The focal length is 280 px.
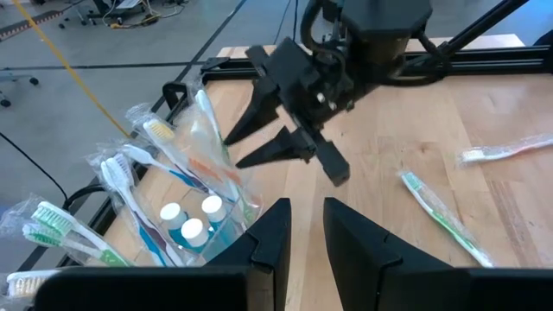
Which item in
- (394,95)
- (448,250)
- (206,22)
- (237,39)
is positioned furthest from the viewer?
(206,22)

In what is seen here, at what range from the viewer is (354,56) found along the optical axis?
0.26m

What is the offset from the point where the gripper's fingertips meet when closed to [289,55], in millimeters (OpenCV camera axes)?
(0, -110, 138)

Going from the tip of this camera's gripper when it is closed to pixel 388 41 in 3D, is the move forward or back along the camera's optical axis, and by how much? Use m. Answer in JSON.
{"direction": "forward", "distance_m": 0.116}

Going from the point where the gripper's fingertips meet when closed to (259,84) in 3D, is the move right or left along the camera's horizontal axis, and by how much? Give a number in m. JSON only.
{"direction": "left", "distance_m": 0.030}

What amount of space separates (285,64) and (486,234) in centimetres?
31.1

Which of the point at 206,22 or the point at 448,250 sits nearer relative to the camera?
the point at 448,250

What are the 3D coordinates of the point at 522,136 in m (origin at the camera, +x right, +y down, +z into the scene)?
(0.379, -0.033, 0.430)

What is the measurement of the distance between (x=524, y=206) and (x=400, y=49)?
0.28 meters

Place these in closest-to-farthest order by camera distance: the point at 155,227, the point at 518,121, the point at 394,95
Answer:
the point at 155,227 → the point at 518,121 → the point at 394,95

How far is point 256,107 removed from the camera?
0.30 metres

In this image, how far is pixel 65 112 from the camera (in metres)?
2.35

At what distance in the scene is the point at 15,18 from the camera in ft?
13.38

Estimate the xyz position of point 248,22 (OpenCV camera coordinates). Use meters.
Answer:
(-0.348, -1.565, 3.203)

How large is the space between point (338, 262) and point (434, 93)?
0.55 meters

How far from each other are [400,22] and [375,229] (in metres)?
0.19

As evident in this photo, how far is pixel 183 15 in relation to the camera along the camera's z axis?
3.67 metres

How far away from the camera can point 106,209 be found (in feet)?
1.38

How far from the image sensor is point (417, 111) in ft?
1.66

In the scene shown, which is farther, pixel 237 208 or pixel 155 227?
pixel 237 208

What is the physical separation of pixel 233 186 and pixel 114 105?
2399mm

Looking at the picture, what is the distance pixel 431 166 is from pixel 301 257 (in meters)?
0.24

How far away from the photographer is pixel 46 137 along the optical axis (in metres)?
2.13

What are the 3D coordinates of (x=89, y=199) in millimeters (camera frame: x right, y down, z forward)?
(-1060, 230, 1552)

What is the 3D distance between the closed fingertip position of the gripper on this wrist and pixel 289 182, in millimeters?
322

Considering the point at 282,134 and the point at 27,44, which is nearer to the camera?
the point at 282,134

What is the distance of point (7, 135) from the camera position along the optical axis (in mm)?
2229
